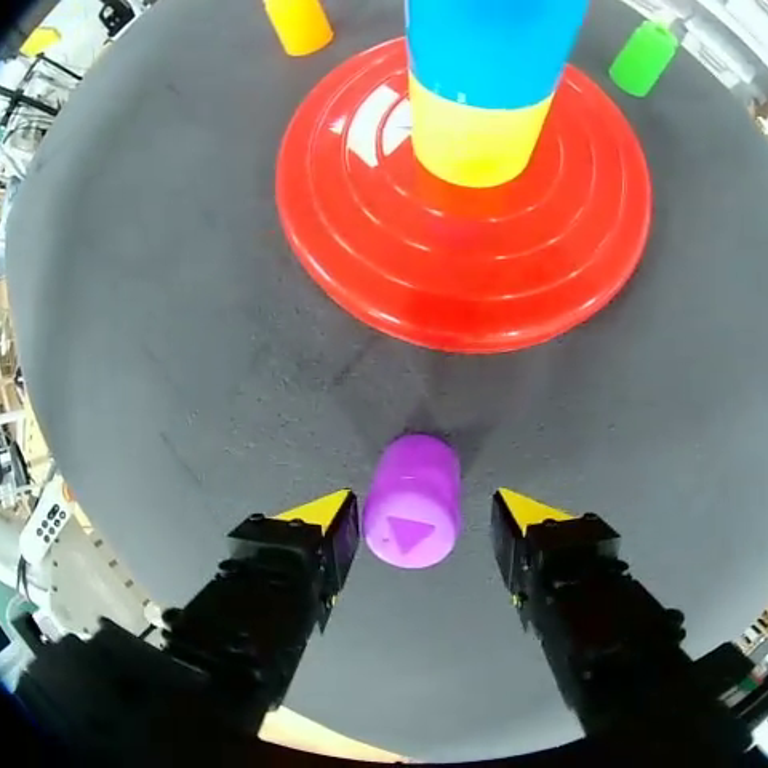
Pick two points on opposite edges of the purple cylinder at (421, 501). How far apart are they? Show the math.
Actual span ~ 3.1 cm
Opposite edges: (365, 501), (460, 501)
Span in the image = 460 - 365 = 95 px
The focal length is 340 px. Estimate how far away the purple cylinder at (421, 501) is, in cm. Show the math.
Distance from the camera = focal length * actual span / span in the image = 340 * 3.1 / 95 = 11.1 cm
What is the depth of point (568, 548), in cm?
6.9
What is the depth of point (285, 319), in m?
0.142
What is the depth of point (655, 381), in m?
0.141
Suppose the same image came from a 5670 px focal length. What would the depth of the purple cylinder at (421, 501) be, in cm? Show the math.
Distance from the camera = focal length * actual span / span in the image = 5670 * 3.1 / 95 = 185.0 cm
